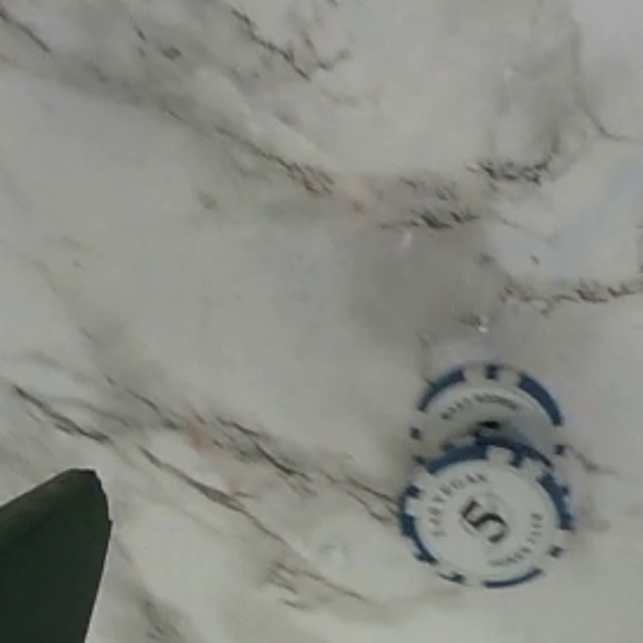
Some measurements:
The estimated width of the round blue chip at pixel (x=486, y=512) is 0.042 metres.
